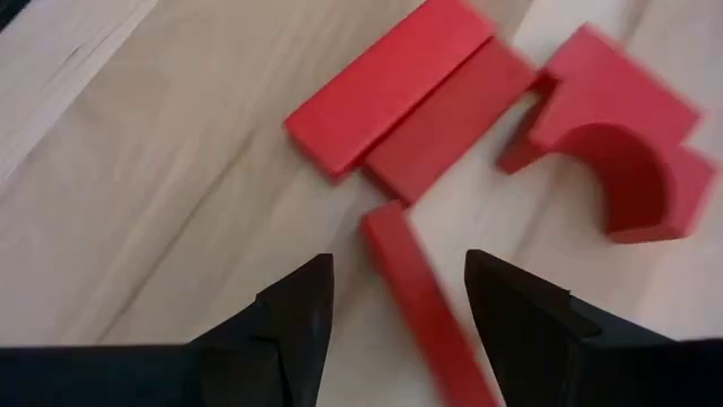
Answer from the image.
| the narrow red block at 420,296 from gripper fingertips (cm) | 1.3 |
